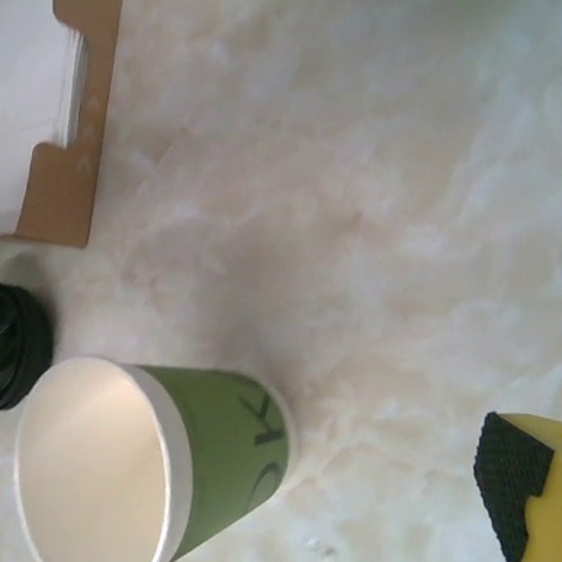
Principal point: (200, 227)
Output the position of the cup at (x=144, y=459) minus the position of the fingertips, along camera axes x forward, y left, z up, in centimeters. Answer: (16.3, 2.6, -6.9)
